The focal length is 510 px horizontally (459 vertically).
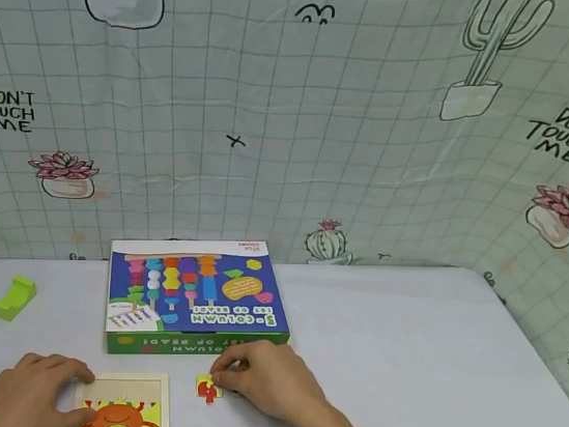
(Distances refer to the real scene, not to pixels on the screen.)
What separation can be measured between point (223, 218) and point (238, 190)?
0.194 ft

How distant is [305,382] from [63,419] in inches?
9.92

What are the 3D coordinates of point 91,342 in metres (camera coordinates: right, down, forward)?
(-0.239, 0.183, 0.603)

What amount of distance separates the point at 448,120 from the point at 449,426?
37.8 cm

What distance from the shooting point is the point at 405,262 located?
836 millimetres

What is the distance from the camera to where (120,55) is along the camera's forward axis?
0.480 metres

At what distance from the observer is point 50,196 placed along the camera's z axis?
598 millimetres

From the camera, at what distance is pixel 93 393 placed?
547 mm

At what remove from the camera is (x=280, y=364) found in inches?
21.56

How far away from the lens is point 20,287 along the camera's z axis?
1.995ft

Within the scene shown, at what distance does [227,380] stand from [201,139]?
0.308m

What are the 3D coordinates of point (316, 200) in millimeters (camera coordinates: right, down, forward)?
(38, -19, 687)

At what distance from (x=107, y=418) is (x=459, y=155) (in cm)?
53.0

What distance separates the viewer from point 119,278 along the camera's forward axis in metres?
0.627

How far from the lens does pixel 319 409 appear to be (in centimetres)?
50.6

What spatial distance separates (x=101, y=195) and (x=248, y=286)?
9.09 inches

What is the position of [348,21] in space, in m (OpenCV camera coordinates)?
(0.055, -0.196, 0.502)

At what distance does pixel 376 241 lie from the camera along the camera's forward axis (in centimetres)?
76.7
